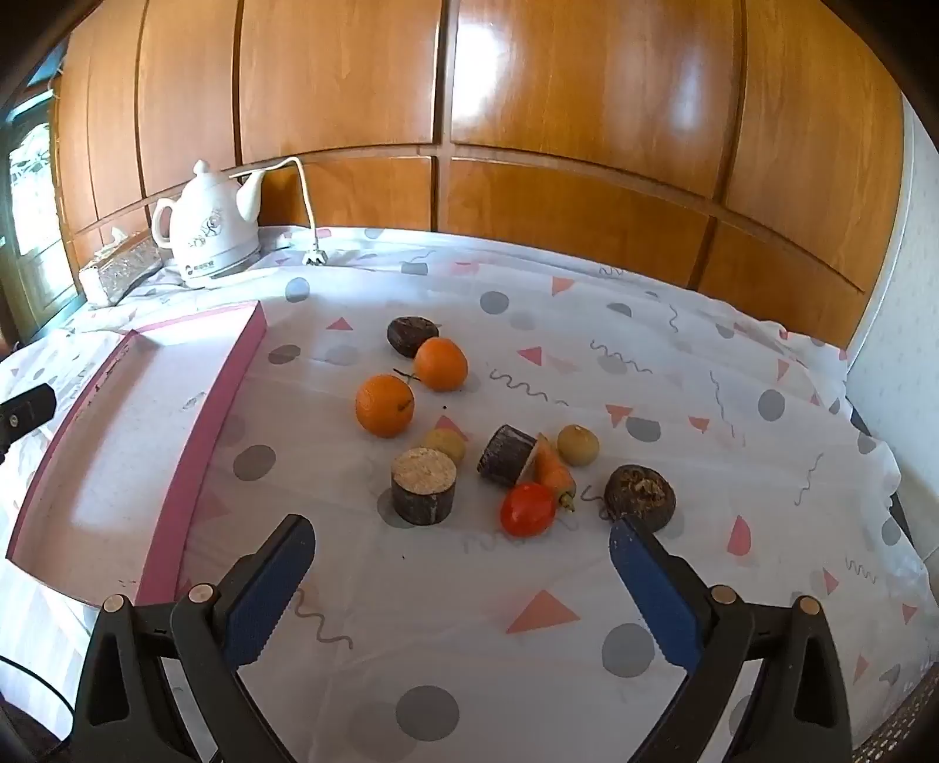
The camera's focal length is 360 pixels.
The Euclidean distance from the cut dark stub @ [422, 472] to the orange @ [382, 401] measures 0.056 m.
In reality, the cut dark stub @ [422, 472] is 0.031 m wide.
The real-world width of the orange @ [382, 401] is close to 0.037 m.
